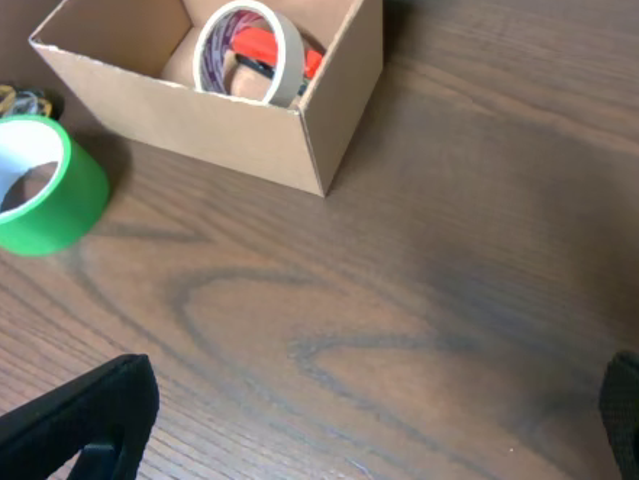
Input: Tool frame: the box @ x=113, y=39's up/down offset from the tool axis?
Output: Up by 1.8 inches
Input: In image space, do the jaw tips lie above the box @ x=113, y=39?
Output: No
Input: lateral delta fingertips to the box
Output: Left by 7.9 inches
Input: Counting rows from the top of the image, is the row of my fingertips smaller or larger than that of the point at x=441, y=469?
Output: Smaller
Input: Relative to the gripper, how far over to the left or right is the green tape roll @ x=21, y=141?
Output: Left by 10.3 inches
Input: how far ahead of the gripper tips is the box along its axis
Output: 12.0 inches
